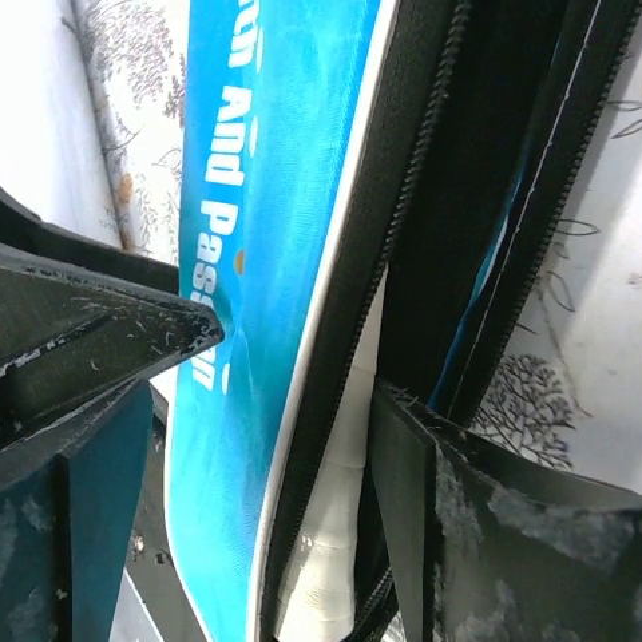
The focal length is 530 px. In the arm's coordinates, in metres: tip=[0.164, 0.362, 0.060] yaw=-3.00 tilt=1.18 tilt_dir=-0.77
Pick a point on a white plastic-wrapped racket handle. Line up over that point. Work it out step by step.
White plastic-wrapped racket handle: at (317, 585)
Spot straight below the gripper: (253, 394)
Offset right in the image ≈ 0.019 m
Offset up in the image ≈ -0.049 m
Image right, in the arm's axes = (cos(yaw), sin(yaw)) = (cos(-3.00), sin(-3.00)) = (-0.990, -0.141)
Image up, in the arm's axes = (-sin(yaw), cos(yaw)) = (0.141, -0.990)
Move = offset right × image right + offset up × image up = 0.019 × (-0.990, -0.141) + (-0.049) × (0.141, -0.990) = (-0.026, 0.046) m
New position = tip + move = (0.164, 0.362) + (-0.026, 0.046) = (0.138, 0.408) m
Length of the move = √((-0.026)² + 0.046²) = 0.053 m
Lined up before moving (within 0.02 m)? 0.053 ≥ 0.02, so no
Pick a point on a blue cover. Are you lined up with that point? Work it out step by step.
Blue cover: at (276, 66)
Spot straight below the gripper: (253, 394)
Offset right in the image ≈ 0.016 m
Offset up in the image ≈ 0.086 m
Image right, in the arm's axes = (cos(yaw), sin(yaw)) = (cos(-3.00), sin(-3.00)) = (-0.990, -0.141)
Image up, in the arm's axes = (-sin(yaw), cos(yaw)) = (0.141, -0.990)
Move = offset right × image right + offset up × image up = 0.016 × (-0.990, -0.141) + 0.086 × (0.141, -0.990) = (-0.004, -0.087) m
New position = tip + move = (0.164, 0.362) + (-0.004, -0.087) = (0.160, 0.275) m
Length of the move = √((-0.004)² + (-0.087)²) = 0.087 m
Lined up (within 0.02 m)? 0.087 ≥ 0.02, so no
